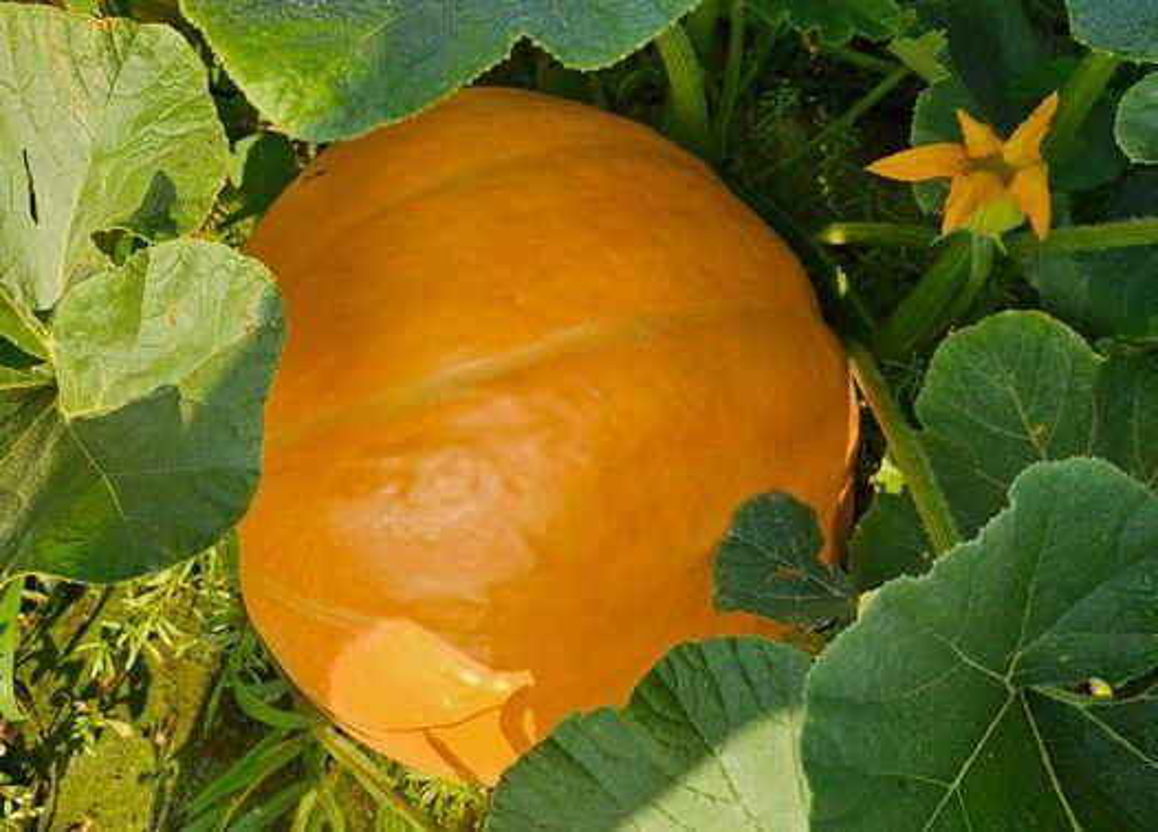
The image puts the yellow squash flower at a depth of 193 centimetres.
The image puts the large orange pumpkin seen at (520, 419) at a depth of 193 centimetres.
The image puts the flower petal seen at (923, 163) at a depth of 193 centimetres.
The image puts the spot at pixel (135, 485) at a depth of 177 centimetres.
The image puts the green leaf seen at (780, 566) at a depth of 191 centimetres.
